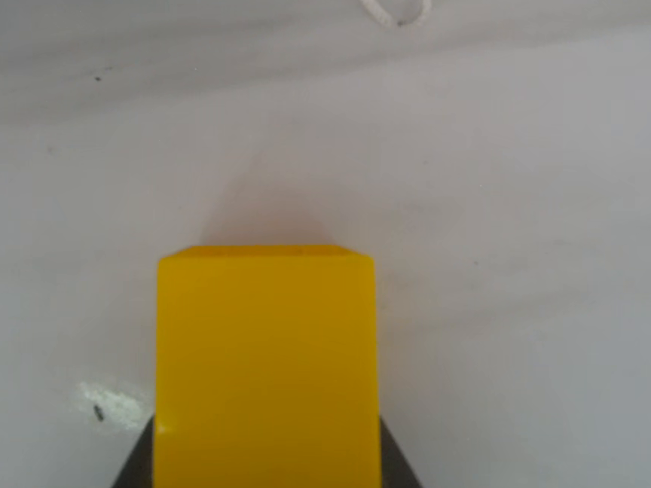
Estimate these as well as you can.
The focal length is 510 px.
Query: Which of the yellow brick at x=267, y=341 and point x=327, y=55 is at the front, depth-wise?
Options: point x=327, y=55 | the yellow brick at x=267, y=341
Result: the yellow brick at x=267, y=341
Query: Could you estimate how far point x=283, y=368 is from the camera?
Options: 5.5 in | 10.4 in | 2.9 in
Result: 2.9 in
Query: Could you estimate how far point x=291, y=216 is from the camera?
Options: 7.7 in | 13.9 in | 4.2 in
Result: 4.2 in
Query: Give me the depth of point x=625, y=204.
Options: 4.3 in | 2.2 in
Result: 4.3 in
